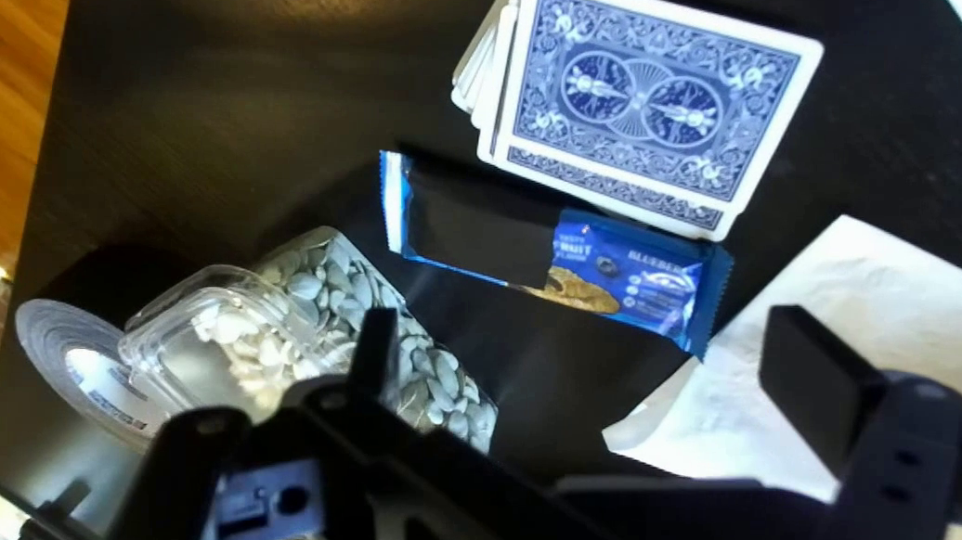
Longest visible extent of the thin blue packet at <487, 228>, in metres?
I'd guess 0.140 m.

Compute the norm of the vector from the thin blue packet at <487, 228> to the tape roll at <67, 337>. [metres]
I get 0.296 m.

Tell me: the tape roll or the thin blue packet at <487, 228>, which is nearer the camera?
Going with the thin blue packet.

